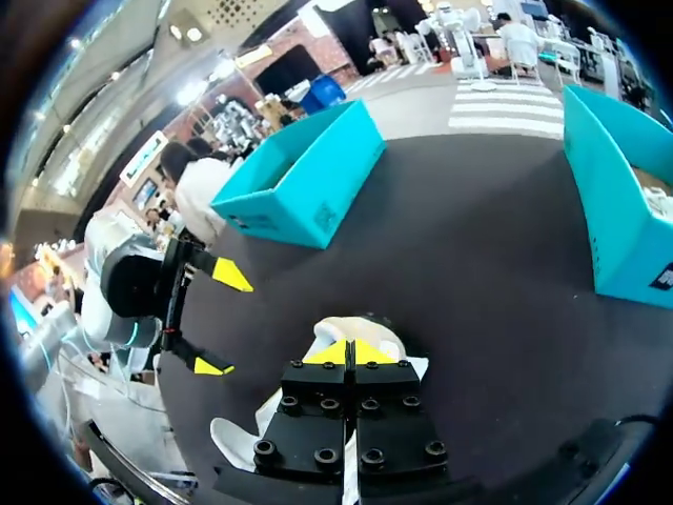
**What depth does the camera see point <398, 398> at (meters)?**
0.070 meters

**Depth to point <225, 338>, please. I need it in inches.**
15.5 inches

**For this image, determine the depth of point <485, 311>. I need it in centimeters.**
20.4 centimeters

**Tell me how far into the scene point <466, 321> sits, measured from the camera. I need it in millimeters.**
211 millimeters

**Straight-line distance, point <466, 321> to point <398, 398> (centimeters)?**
17.8 centimeters

